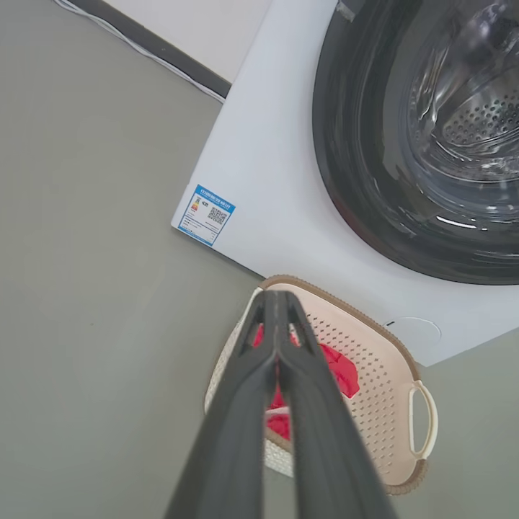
For my lab report, what is the width of the blue-framed label at pixel (207, 213) (mm)? Answer in a sentence.
=> For the blue-framed label at pixel (207, 213), the width is 73 mm.
What is the direct line distance between the blue-framed label at pixel (207, 213) and the basket at pixel (380, 406) (mm)? Answer in a sentence.
=> The Euclidean distance from the blue-framed label at pixel (207, 213) to the basket at pixel (380, 406) measures 447 mm.
